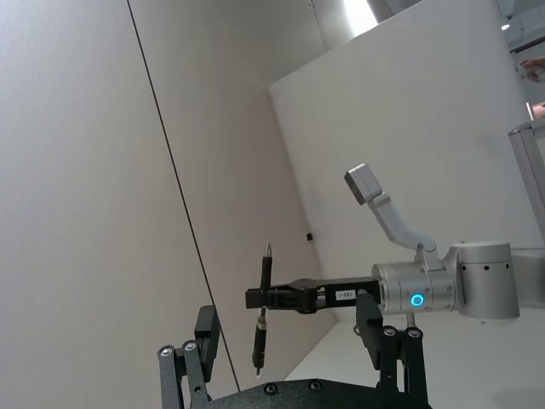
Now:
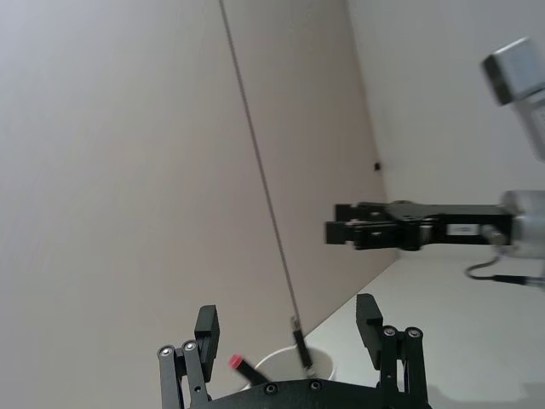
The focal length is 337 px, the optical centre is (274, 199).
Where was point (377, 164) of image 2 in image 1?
[309, 234]
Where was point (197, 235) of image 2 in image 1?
[136, 323]
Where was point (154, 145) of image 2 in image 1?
[91, 238]
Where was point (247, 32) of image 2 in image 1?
[180, 128]
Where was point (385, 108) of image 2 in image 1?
[310, 183]
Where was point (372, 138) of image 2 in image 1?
[302, 210]
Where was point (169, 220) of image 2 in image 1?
[106, 311]
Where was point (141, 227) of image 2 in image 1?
[76, 321]
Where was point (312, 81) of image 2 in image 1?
[243, 165]
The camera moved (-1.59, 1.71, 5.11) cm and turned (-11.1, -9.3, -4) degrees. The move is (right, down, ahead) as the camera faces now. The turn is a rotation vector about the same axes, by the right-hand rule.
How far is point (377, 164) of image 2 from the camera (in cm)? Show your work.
Same point in image 1: (309, 234)
Lens distortion: small
With the camera's turn undone = (309, 234) rotated by (11.1, 9.3, 4) degrees = (365, 173)
Parallax in x = 365 - 377 = -12 px
Pixels from centre = 365 - 274 = 91 px
Depth = (focal length × move right - pixels from centre × move ahead) / parallax = (337 × (-1.59) - 91 × 5.11) / (-12) = (-535.83 - 465.01) / (-12) = -1000.84 / (-12) = 83.4 cm
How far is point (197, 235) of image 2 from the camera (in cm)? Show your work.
Same point in image 1: (136, 323)
Lens distortion: small
With the camera's turn undone = (136, 323) rotated by (11.1, 9.3, 4) degrees = (196, 242)
Parallax in y = 242 - 235 = 7 px, too small to triangulate
Depth by eye ≈ 48.2 cm
